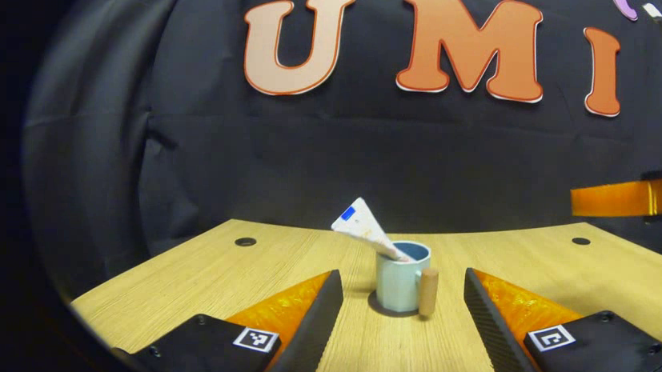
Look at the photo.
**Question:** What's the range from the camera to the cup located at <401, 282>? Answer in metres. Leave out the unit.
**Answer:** 0.329

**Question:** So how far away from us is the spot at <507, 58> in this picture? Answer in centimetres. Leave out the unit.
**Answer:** 44.3

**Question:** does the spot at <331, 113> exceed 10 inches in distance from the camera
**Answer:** Yep

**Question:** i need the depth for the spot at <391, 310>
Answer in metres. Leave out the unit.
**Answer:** 0.356

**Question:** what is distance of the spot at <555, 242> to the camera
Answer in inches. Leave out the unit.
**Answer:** 18.3

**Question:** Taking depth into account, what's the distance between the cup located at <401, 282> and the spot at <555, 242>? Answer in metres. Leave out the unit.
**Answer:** 0.497

